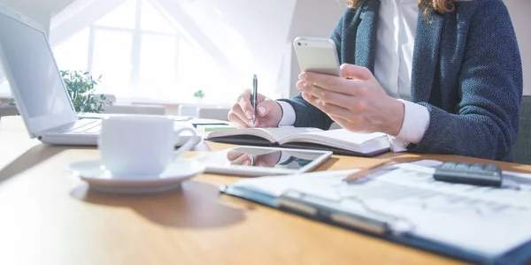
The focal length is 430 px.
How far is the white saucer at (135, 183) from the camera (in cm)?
45.2
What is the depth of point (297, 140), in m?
0.890
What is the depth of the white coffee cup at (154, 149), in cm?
45.0
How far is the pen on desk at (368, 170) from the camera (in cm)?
51.0
